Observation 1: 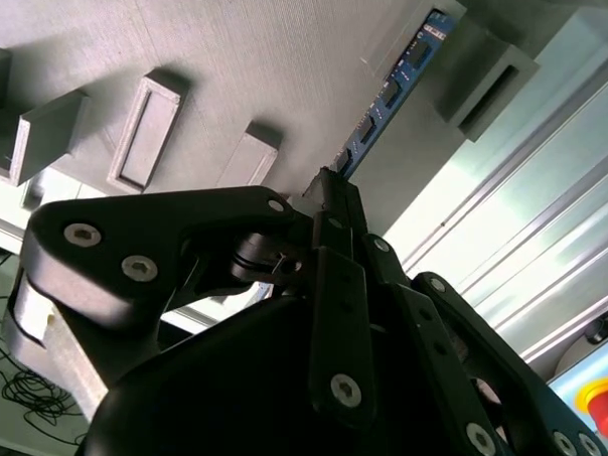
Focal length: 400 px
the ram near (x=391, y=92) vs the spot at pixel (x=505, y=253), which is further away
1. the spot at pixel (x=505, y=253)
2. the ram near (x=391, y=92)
1.

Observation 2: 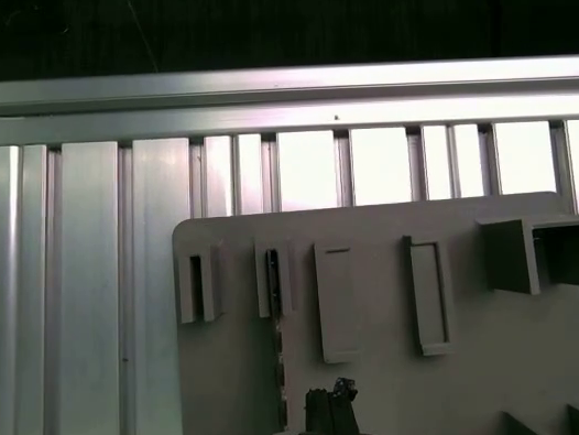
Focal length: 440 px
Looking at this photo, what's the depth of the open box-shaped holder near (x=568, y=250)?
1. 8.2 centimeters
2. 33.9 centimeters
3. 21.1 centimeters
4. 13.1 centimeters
3.

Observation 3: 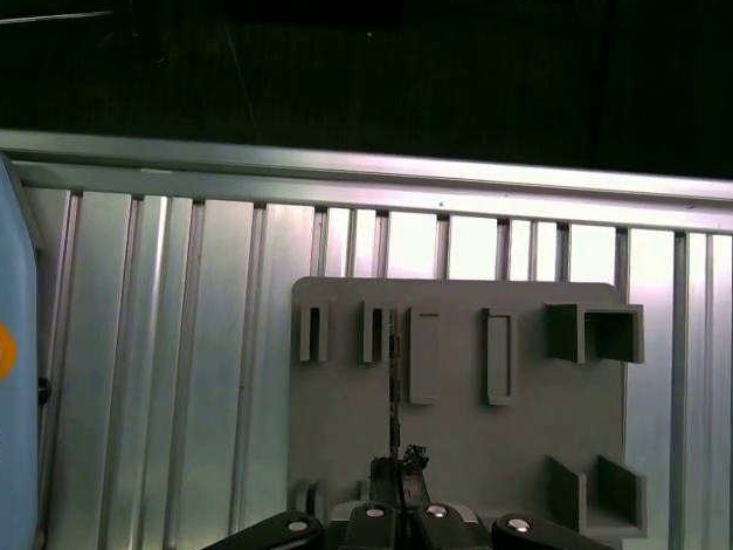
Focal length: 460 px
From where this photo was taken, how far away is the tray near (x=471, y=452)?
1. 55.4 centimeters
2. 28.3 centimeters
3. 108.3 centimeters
2.

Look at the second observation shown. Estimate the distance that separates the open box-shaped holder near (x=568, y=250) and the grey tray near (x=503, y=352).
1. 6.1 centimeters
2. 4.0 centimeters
1.

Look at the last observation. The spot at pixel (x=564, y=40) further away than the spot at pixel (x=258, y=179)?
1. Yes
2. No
1.

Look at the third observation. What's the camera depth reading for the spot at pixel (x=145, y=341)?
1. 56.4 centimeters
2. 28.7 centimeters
2.

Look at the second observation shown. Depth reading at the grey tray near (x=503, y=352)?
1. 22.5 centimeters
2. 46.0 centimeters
1.

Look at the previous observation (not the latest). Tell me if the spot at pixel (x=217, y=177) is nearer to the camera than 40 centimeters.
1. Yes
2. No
1.

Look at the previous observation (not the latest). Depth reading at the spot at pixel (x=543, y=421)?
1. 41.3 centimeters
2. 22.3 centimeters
2.

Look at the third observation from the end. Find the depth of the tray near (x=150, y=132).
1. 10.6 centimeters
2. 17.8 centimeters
2.

